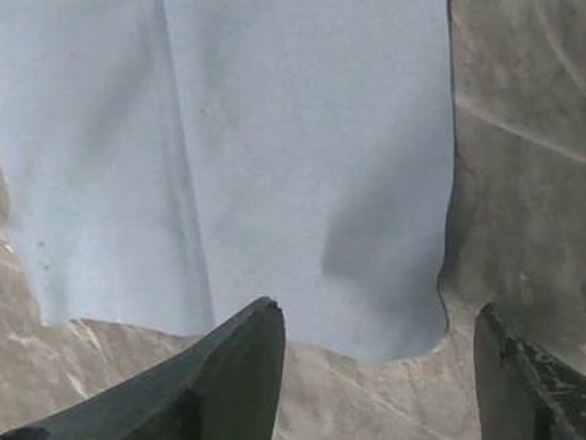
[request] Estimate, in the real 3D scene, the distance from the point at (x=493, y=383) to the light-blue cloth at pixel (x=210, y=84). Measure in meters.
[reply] The distance separating the point at (x=493, y=383) and the light-blue cloth at pixel (x=210, y=84) is roughly 0.094 m.
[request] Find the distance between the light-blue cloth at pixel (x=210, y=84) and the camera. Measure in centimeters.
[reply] Seen from the camera, the light-blue cloth at pixel (x=210, y=84) lies at a depth of 16.3 cm.
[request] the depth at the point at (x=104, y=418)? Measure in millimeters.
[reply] The point at (x=104, y=418) sits 86 mm from the camera.
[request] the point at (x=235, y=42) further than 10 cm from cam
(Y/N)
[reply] Y
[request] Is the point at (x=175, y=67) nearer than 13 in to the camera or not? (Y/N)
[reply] Y
